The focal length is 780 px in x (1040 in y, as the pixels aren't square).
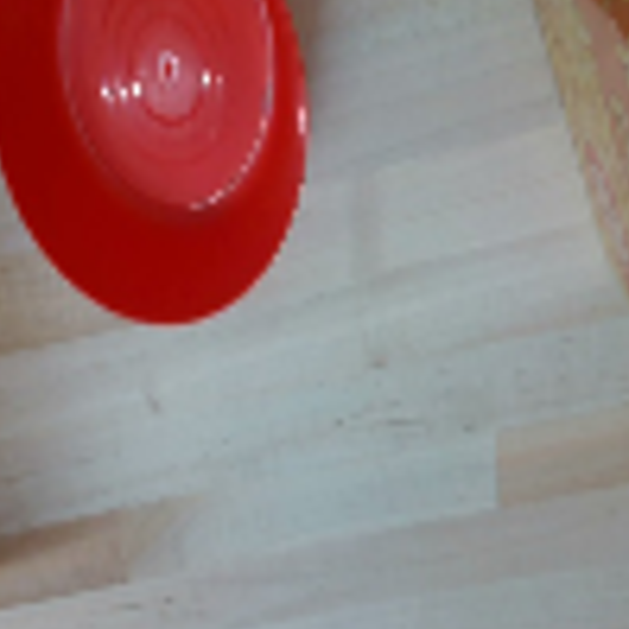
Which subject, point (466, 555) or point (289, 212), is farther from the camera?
point (466, 555)

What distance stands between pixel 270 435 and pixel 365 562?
7.9 cm

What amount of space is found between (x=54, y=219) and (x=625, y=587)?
325mm

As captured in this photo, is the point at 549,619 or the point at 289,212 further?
the point at 549,619

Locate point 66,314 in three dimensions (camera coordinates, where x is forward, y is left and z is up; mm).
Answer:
(373, 117, 0)

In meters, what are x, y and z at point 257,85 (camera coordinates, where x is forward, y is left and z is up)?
(0.334, 0.024, 0.072)

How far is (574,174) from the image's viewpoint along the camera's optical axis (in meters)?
0.347

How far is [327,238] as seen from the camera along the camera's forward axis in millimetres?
358

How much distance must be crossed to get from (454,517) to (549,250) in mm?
119

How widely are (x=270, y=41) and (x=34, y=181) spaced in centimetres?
10.8

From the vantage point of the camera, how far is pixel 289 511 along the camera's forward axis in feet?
1.344

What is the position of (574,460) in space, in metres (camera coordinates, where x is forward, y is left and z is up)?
(0.397, -0.132, -0.056)

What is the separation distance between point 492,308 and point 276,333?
10.3cm

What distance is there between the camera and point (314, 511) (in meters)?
0.409

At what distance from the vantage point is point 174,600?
1.414 ft

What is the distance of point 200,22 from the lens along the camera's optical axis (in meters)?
0.327

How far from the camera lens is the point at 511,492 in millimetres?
404

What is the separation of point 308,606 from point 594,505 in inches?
6.23

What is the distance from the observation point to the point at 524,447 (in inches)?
15.55

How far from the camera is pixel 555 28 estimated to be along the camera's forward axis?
0.289 m
